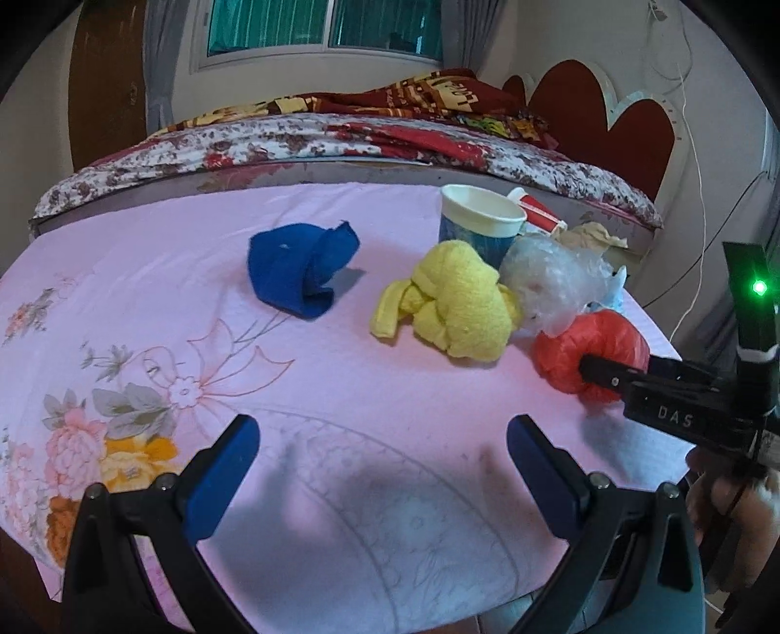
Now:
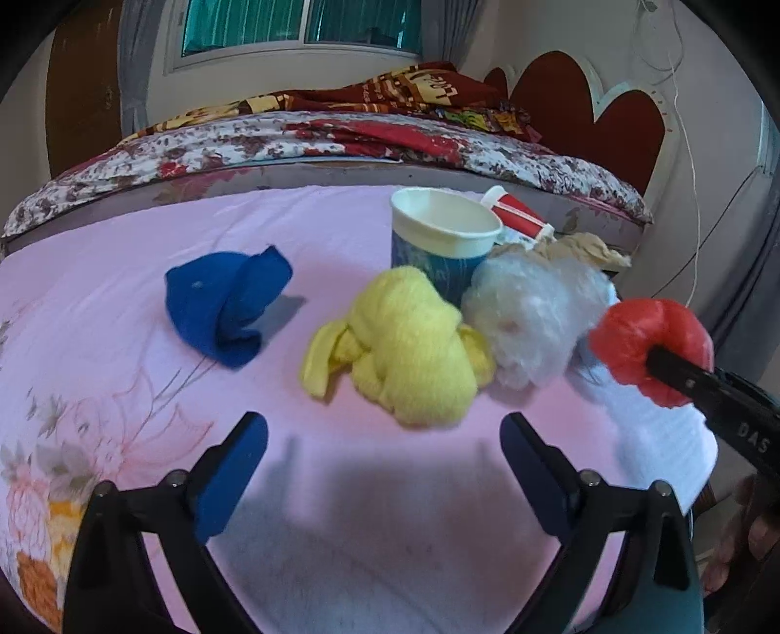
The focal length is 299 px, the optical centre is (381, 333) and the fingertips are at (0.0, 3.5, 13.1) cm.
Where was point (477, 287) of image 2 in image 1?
[515, 254]
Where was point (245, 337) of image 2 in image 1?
[323, 293]
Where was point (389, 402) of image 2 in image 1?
[445, 340]
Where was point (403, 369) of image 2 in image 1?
[462, 306]
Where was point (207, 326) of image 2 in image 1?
[295, 279]
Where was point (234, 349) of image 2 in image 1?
[312, 303]
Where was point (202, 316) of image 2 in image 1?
[290, 271]
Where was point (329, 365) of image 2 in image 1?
[398, 312]
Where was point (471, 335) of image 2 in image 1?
[506, 291]
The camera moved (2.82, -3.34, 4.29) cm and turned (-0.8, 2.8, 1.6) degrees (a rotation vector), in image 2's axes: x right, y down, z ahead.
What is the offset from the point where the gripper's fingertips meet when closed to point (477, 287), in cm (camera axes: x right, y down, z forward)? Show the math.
In image 1: (515, 254)
Lens distortion: too large to triangulate
Depth: about 15.1 cm
Right of the camera: about 5.1 cm
Down from the camera: about -2.4 cm
Offset = (right, down, depth) - fingertips = (5.1, -2.4, 15.1) - (0.0, 3.5, 13.1) = (5.1, -5.9, 2.0) cm
Would closing now pinch that exact spot? no
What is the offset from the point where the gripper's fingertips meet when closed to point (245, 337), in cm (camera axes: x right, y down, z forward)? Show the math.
In image 1: (323, 293)
Lens distortion: too large to triangulate
Depth: about 16.7 cm
Right of the camera: about -8.2 cm
Down from the camera: about 0.2 cm
Offset = (right, down, depth) - fingertips = (-8.2, 0.2, 16.7) - (0.0, 3.5, 13.1) = (-8.2, -3.3, 3.6) cm
Would closing now pinch that exact spot? no
